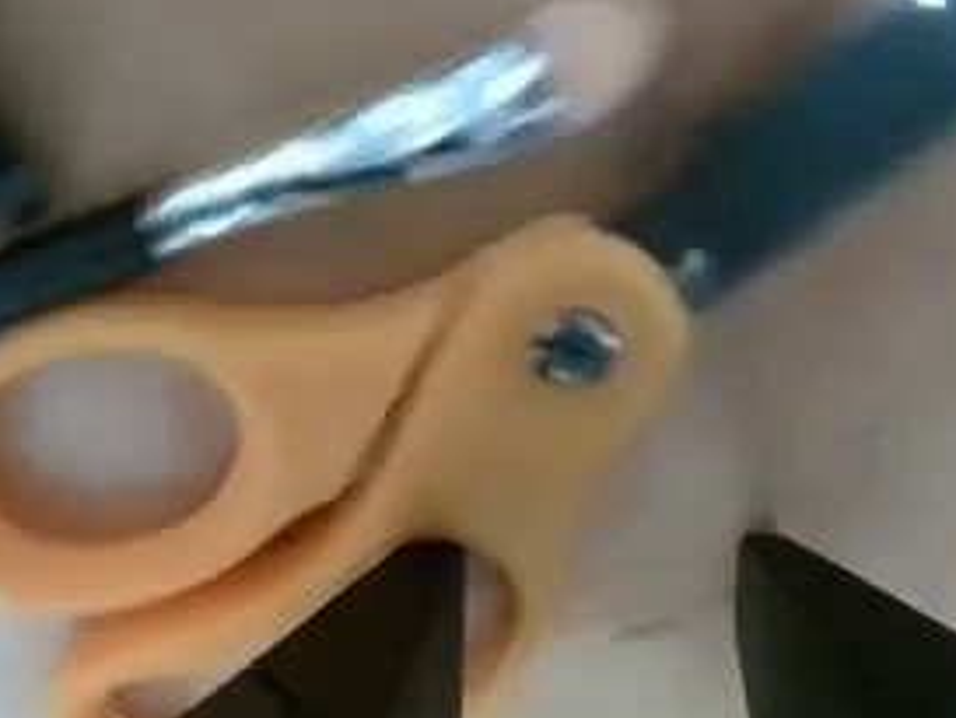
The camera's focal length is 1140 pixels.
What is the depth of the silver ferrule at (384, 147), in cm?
8.7
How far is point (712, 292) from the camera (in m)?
0.088
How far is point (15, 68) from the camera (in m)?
0.082
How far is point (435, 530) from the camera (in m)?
0.098
